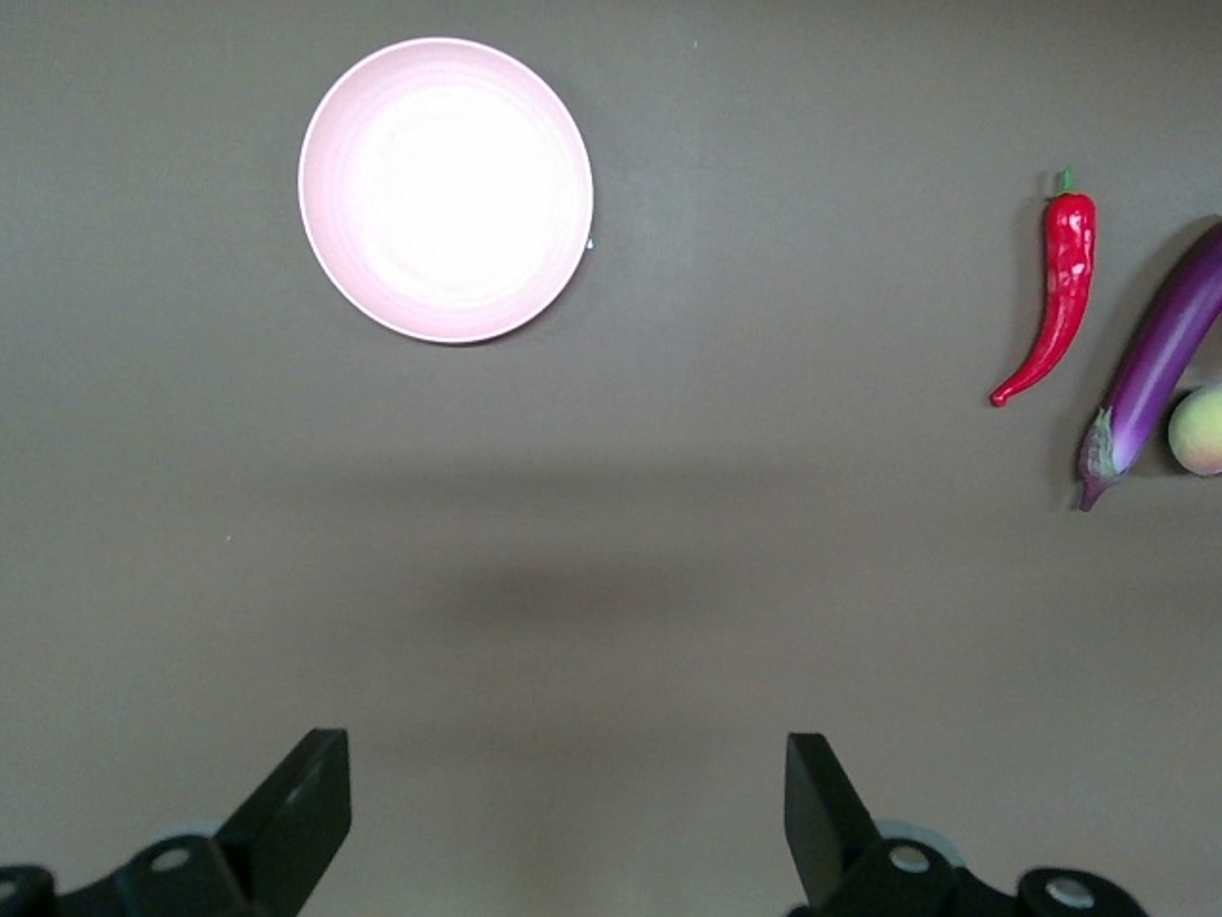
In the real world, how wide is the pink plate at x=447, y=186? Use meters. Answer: Around 0.197 m across.
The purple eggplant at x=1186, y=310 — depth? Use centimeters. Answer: About 54.0 cm from the camera.
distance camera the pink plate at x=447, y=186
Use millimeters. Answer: 513 mm.
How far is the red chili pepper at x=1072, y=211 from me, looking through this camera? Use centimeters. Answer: About 52.3 cm from the camera.
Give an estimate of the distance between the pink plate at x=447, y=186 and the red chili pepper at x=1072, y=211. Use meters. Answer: Roughly 0.443 m in a straight line.
